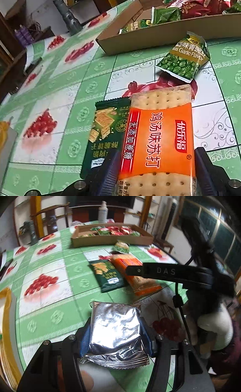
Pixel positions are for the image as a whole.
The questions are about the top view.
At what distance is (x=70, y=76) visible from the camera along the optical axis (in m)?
0.319

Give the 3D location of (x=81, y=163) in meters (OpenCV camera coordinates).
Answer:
(-0.042, 0.066, 0.167)

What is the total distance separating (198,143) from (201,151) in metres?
0.021

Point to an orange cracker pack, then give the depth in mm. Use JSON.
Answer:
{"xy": [158, 149], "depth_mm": 115}

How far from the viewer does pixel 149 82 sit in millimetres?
196

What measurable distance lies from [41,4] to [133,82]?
1.790 m

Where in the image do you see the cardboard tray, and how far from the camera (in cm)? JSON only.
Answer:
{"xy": [170, 35], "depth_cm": 21.1}

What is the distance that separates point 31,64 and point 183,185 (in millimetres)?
645

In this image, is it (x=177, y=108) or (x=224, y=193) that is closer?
(x=224, y=193)

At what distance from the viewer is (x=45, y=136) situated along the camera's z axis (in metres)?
0.232

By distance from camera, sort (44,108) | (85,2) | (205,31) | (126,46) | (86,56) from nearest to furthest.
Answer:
(205,31) < (126,46) < (44,108) < (86,56) < (85,2)

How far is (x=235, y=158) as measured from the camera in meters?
0.096

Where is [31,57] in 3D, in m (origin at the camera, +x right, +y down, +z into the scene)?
(-0.379, -0.169, 0.631)

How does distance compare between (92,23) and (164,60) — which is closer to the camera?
(164,60)

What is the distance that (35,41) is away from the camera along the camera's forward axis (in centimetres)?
141.3

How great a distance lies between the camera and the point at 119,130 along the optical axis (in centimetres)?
15.7

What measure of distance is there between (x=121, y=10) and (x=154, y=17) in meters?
0.293

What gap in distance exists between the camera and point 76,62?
35.4 cm

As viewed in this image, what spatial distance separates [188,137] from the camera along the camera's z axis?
0.112 m
